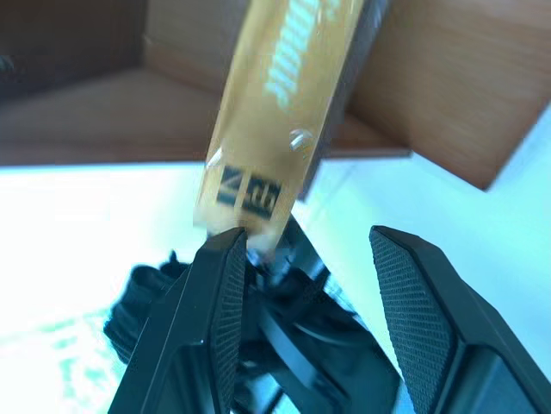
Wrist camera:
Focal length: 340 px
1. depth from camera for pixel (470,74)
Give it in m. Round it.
Depth: 0.25m.
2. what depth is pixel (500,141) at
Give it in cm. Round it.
I'd say 24cm.
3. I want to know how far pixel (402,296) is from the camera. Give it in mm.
About 83mm.
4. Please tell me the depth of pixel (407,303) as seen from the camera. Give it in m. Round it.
The camera is 0.08m from pixel (407,303).
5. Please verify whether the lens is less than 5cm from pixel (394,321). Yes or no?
no
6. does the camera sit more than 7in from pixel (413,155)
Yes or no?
yes
